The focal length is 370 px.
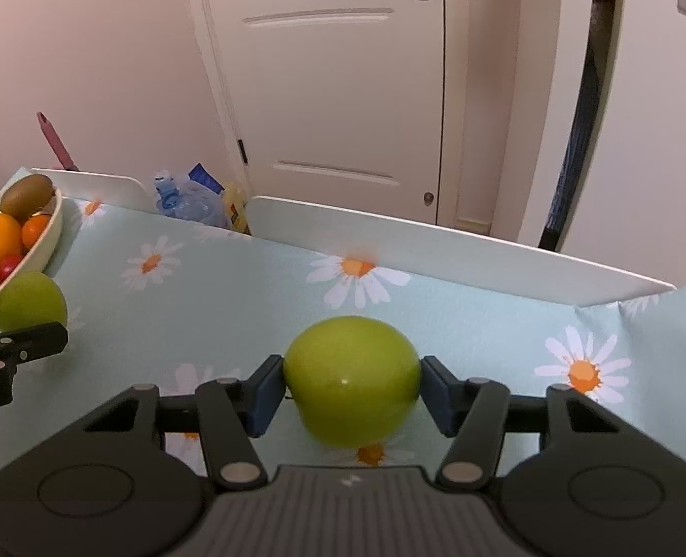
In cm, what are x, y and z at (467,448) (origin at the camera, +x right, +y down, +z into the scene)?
(2.4, 3.2, 6.4)

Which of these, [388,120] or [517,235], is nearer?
[517,235]

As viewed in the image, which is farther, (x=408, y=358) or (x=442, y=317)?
(x=442, y=317)

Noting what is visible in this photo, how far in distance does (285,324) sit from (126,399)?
0.428ft

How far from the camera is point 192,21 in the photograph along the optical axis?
3.232ft

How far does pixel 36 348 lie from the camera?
0.145 meters

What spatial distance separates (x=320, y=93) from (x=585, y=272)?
1096 millimetres

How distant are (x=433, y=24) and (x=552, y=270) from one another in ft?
2.963

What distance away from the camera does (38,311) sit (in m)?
0.166

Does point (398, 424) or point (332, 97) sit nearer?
point (398, 424)

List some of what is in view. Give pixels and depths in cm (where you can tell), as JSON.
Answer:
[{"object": "bowl", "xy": [49, 238], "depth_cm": 25.8}, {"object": "plastic water bottle", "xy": [178, 200]}]

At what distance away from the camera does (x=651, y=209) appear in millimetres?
190

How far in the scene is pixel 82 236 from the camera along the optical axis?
0.293 metres

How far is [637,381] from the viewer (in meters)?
0.140

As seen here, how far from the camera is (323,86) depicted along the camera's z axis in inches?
41.74

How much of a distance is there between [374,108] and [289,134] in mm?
346

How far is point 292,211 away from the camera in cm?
22.8

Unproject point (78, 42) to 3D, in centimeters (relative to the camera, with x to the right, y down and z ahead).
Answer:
(-70.1, -61.7, 66.2)
